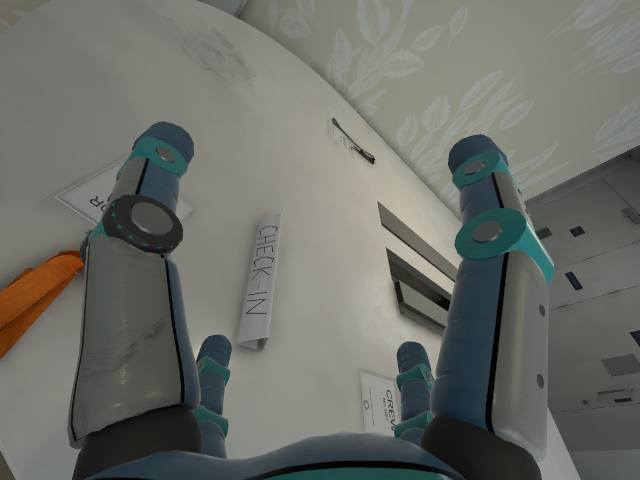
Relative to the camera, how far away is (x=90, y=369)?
0.041 metres

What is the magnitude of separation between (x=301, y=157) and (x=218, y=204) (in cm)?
32.2

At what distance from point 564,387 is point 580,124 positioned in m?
3.527

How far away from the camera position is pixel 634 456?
96.46 inches

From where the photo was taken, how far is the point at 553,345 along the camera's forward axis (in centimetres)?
362.5

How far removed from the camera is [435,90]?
1.209m

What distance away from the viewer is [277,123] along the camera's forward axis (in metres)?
0.694

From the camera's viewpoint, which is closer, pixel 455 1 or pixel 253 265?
pixel 253 265

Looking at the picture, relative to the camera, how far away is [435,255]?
3.603ft

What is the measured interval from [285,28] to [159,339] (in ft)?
4.206

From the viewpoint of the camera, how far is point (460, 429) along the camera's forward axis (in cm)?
4.1

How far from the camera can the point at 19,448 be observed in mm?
200

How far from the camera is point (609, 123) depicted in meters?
1.318

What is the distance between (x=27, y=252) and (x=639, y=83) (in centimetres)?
196.9

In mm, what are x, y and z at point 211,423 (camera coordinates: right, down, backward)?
(-39, 65, -101)

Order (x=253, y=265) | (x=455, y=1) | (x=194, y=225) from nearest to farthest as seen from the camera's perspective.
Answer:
(x=194, y=225)
(x=253, y=265)
(x=455, y=1)

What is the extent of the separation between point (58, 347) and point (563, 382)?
4756 millimetres

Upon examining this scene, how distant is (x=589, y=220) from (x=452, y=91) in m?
4.228

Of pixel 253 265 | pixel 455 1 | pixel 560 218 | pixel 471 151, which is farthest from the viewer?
pixel 560 218

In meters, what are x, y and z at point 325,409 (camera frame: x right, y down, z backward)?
(0.008, 0.239, -0.399)

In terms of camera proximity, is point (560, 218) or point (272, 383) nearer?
point (272, 383)

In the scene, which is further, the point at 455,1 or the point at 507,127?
the point at 507,127

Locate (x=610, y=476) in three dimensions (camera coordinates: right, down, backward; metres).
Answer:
(2.565, 2.088, -2.494)
